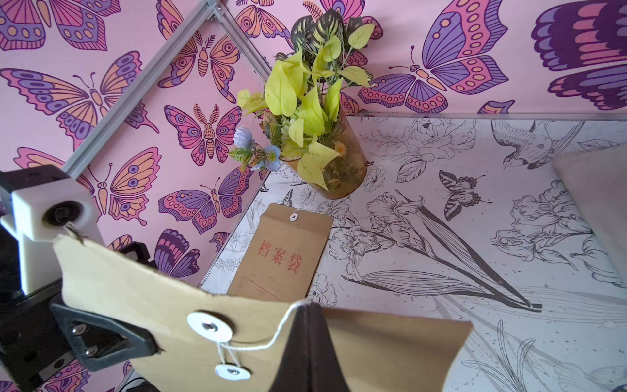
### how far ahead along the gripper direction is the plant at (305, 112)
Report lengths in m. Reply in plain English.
For the fingertips to be even with the plant at (305, 112), the arm must advance 0.369 m.

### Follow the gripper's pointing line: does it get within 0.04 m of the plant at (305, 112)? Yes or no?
Yes.

